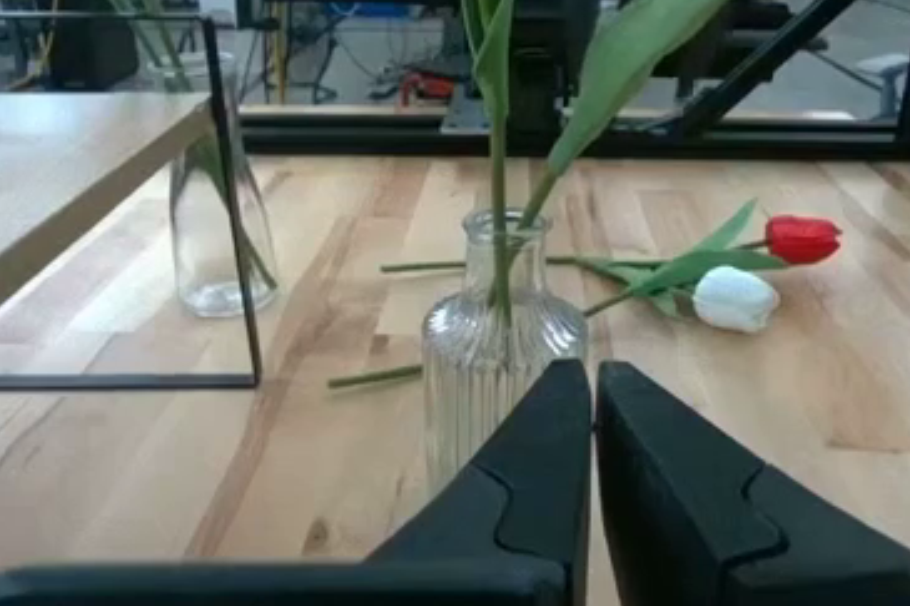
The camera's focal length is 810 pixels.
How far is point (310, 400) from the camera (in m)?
0.380
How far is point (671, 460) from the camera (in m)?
0.075
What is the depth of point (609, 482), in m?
0.091
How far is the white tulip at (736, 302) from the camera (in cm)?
43.1
